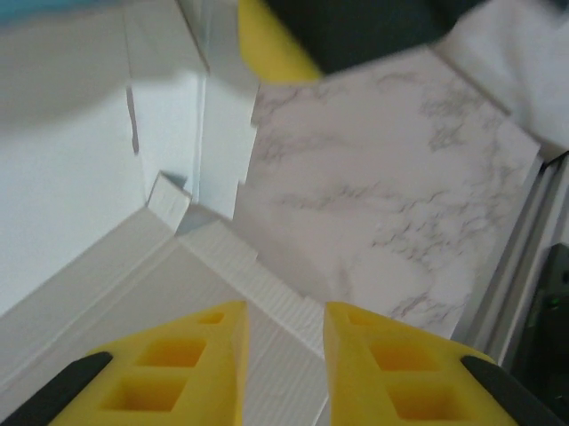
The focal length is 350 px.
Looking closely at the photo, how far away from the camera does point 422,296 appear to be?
0.841 feet

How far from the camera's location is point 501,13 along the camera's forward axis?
0.45 m

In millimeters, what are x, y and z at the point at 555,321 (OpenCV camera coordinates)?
(215, 87, 272)

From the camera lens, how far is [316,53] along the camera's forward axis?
99 mm

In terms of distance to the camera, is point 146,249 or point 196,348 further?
point 146,249

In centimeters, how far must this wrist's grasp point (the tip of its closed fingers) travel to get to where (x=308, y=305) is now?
12.9

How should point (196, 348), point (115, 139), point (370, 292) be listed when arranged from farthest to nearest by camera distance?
point (370, 292)
point (115, 139)
point (196, 348)

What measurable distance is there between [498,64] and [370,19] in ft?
1.67

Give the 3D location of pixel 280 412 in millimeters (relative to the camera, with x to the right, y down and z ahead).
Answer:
(-2, 107, 184)

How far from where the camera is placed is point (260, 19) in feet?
0.33

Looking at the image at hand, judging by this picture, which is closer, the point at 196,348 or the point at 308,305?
the point at 196,348

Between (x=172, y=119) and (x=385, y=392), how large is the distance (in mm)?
146

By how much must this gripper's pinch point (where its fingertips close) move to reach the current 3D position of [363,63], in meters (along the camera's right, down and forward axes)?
(0.021, -0.071, 0.001)

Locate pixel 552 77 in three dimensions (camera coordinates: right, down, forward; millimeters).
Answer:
(355, -177, 455)

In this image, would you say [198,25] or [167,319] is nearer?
[198,25]

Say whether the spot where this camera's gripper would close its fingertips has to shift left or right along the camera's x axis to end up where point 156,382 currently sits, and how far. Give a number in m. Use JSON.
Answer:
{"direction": "left", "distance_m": 0.022}

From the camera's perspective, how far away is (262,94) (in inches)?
12.06

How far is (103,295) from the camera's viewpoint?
182mm

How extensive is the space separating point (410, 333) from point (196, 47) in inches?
4.81

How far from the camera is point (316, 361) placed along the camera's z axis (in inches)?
8.04

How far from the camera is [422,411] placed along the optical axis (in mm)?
60

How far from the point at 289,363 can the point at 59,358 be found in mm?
116

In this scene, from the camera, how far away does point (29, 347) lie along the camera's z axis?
0.524 feet

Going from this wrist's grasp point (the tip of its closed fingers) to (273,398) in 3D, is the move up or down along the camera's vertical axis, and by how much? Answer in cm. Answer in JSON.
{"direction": "down", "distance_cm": 7.1}

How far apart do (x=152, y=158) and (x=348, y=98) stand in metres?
0.23

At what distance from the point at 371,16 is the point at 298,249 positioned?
169 millimetres

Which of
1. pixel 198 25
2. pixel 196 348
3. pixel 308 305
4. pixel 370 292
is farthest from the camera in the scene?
pixel 370 292
